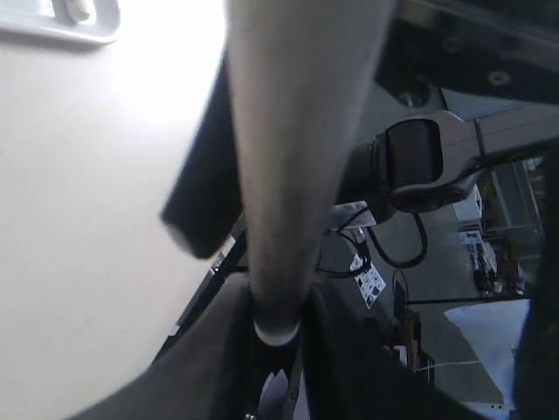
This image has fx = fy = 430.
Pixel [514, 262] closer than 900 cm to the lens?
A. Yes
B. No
A.
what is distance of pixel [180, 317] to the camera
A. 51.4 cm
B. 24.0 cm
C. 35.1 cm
C.
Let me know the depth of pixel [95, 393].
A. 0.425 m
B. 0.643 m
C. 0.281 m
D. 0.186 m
C.
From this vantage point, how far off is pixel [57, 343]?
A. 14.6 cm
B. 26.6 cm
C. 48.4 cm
B.
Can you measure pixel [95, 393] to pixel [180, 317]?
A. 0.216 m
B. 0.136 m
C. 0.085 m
C.
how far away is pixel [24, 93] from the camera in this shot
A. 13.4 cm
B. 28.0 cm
B.
